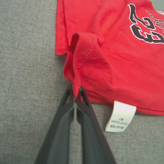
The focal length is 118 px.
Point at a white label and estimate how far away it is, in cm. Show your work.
Pixel: (120, 116)
Endpoints: (116, 132), (125, 104)
Size in the image = sqrt((125 - 116)^2 + (132 - 104)^2) = 29 px
Actual size: about 3.0 cm
Depth = focal length * actual size / size in the image = 118 * 3.0 / 29 = 12.2 cm
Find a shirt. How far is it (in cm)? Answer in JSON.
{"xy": [134, 79], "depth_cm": 15.3}
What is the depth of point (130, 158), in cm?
11.4
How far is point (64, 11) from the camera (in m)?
0.16
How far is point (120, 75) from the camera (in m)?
0.15
